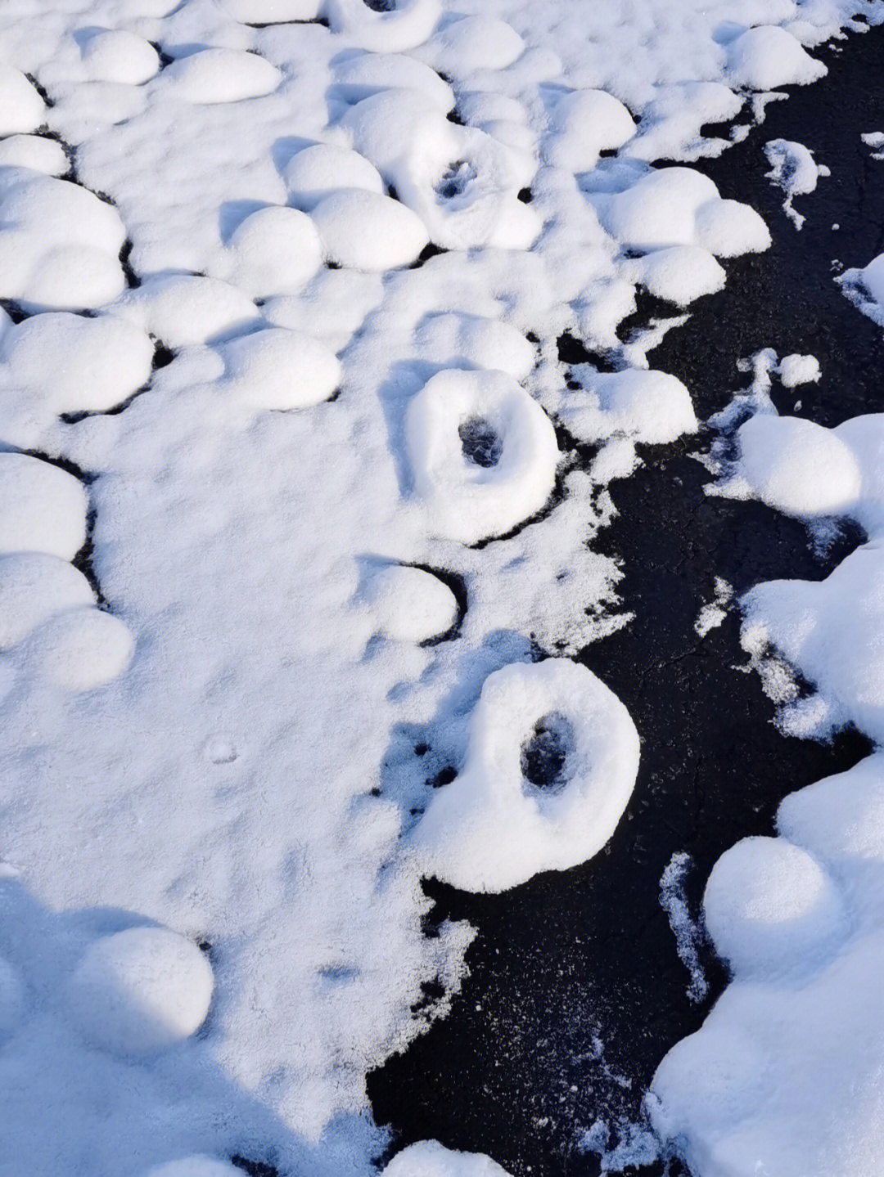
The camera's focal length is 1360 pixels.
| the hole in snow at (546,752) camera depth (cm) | 144 |
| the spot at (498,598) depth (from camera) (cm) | 156 |
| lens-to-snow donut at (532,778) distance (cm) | 143 |
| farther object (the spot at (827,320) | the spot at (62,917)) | spot at (827,320) |
